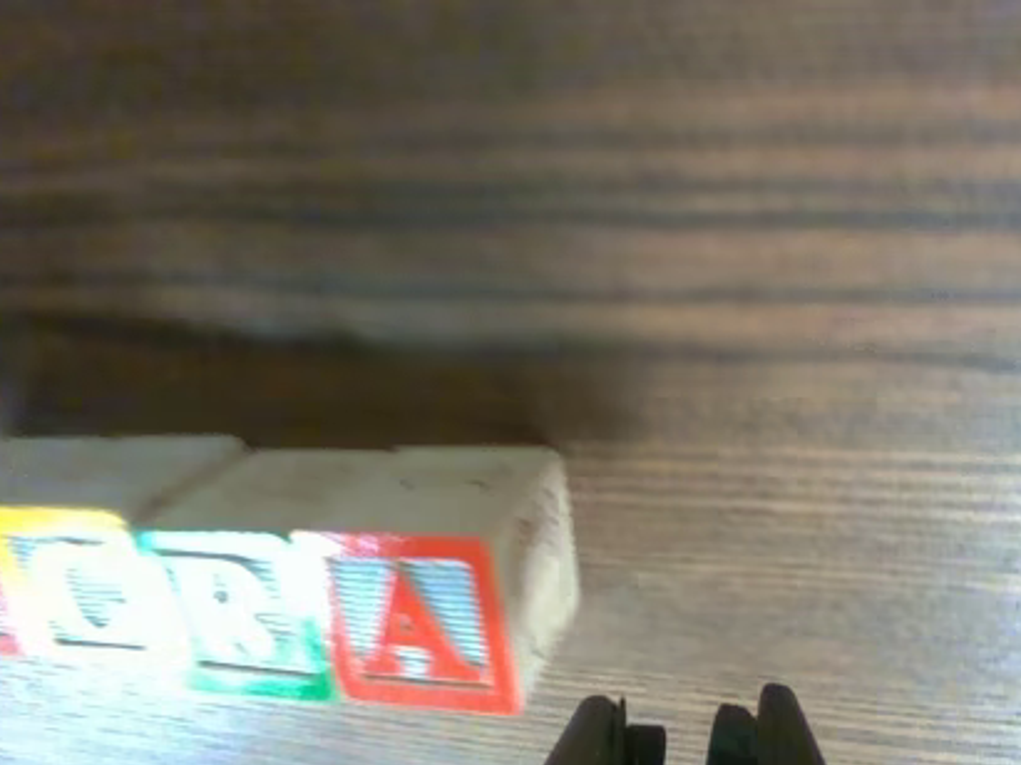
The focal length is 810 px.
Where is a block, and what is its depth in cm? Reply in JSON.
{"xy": [426, 530], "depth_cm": 11.1}
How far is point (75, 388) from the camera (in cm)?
15.3
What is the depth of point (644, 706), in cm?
15.1
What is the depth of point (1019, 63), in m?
0.10
